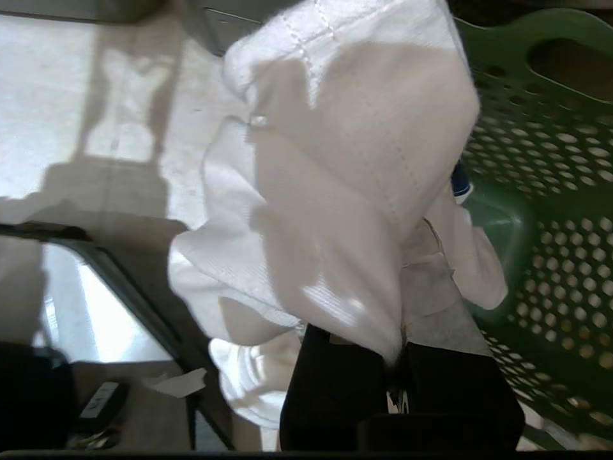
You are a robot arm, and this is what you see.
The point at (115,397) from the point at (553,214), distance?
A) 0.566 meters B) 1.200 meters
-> A)
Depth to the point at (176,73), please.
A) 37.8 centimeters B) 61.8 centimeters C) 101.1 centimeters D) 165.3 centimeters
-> B)
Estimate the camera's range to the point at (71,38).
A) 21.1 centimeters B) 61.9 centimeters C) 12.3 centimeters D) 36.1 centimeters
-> B)
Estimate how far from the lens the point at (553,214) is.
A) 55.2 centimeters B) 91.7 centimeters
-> A)
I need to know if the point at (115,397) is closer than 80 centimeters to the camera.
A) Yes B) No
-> A)
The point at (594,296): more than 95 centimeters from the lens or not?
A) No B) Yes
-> A)
